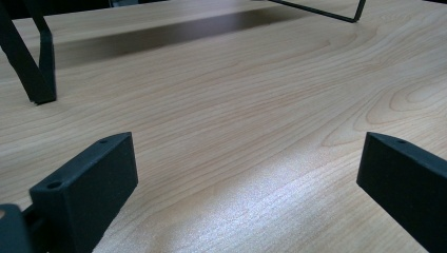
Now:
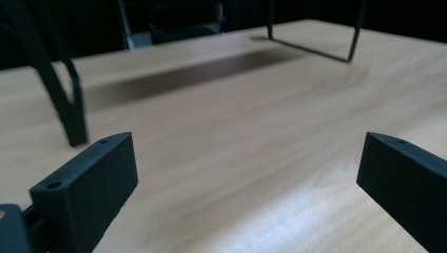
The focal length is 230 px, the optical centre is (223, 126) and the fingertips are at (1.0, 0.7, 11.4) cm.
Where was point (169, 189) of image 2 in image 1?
[151, 150]
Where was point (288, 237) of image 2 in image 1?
[291, 202]
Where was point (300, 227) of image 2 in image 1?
[305, 190]
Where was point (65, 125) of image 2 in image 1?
[29, 84]
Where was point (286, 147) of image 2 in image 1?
[287, 105]
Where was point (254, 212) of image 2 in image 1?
[251, 174]
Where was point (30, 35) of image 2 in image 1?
out of view
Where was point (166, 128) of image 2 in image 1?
[149, 85]
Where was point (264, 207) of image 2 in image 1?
[262, 168]
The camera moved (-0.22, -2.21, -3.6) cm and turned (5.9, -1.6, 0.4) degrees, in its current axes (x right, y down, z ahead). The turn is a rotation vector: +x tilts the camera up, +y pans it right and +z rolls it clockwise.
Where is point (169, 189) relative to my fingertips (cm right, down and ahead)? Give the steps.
Same point in image 1: (151, 150)
Lens distortion: small
Corrected for the turn = (151, 150) rotated by (-5.9, 1.6, -0.4) degrees = (157, 174)
Disparity in y = 174 - 189 = -15 px
Pixels from centre = 174 - 126 = 48 px
Depth = (focal length * move down - pixels from centre * move ahead) / disparity = (230 * (-2.21) - 48 * (-3.6)) / (-15) = (-508.3 - (-172.8)) / (-15) = -335.5 / (-15) = 22.4 cm
Right of the camera = (x - centre x) * depth / focal length = (169 - 223) * 22.4 / 230 = -5.3 cm
Down from the camera = (y - centre y) * depth / focal length = (189 - 126) * 22.4 / 230 = 6.1 cm
From the fingertips = (right, down, depth) - fingertips = (-5.3, 6.1, 22.4) - (1.0, 0.7, 11.4) = (-6.3, 5.4, 11.0) cm
Between the fingers? no
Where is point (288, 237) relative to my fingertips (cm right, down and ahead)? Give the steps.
Same point in image 1: (291, 202)
Lens distortion: small
Corrected for the turn = (291, 202) rotated by (-5.9, 1.6, -0.4) degrees = (302, 230)
Disparity in x = 302 - 288 = 14 px
Pixels from centre = 302 - 223 = 79 px
Depth = (focal length * move right - pixels from centre * move ahead) / disparity = (230 * (-0.22) - 79 * (-3.6)) / 14 = (-50.6 - (-284.4)) / 14 = 233.8 / 14 = 16.7 cm
Right of the camera = (x - centre x) * depth / focal length = (288 - 223) * 16.7 / 230 = 4.7 cm
Down from the camera = (y - centre y) * depth / focal length = (237 - 126) * 16.7 / 230 = 8.1 cm
From the fingertips = (right, down, depth) - fingertips = (4.7, 8.1, 16.7) - (1.0, 0.7, 11.4) = (3.7, 7.4, 5.3) cm
Between the fingers? no
